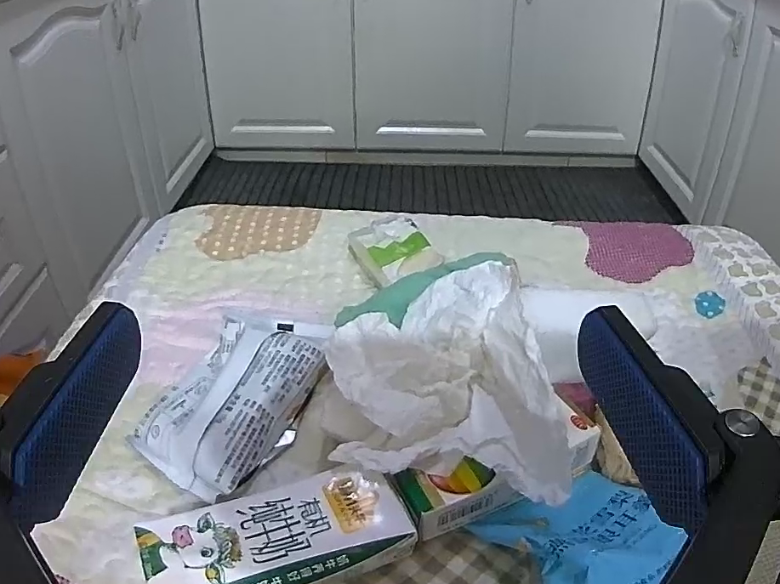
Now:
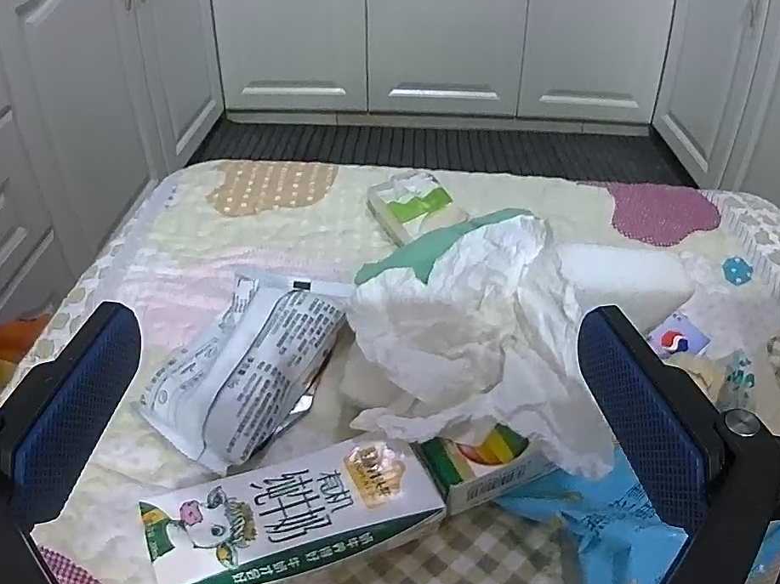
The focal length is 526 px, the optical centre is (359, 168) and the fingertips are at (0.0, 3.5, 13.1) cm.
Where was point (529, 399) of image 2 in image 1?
[495, 433]
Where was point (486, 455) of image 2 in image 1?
[456, 484]
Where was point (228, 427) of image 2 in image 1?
[216, 459]
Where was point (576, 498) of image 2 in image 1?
[541, 524]
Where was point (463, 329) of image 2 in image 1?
[433, 369]
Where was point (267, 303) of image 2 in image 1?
[252, 344]
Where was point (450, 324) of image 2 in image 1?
[421, 364]
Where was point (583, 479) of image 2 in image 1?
[547, 506]
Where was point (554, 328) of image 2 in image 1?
[516, 368]
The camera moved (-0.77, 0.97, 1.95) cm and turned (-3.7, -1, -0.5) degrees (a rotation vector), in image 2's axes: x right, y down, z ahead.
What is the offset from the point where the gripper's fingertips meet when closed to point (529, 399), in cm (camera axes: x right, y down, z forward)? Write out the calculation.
In image 1: (495, 433)
Lens distortion: too large to triangulate
Depth ~ 19.8 cm
Right of the camera ~ 7.2 cm
Down from the camera ~ 9.8 cm
Offset = (right, down, depth) - fingertips = (7.2, 9.8, 19.8) - (0.0, 3.5, 13.1) = (7.2, 6.3, 6.7) cm
Would closing now pinch that exact spot? no
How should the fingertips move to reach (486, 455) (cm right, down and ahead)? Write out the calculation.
In image 1: (456, 484)
Lens distortion: too large to triangulate
Depth ~ 19.6 cm
Right of the camera ~ 5.5 cm
Down from the camera ~ 12.3 cm
Offset = (right, down, depth) - fingertips = (5.5, 12.3, 19.6) - (0.0, 3.5, 13.1) = (5.5, 8.8, 6.5) cm
Would closing now pinch that exact spot? no
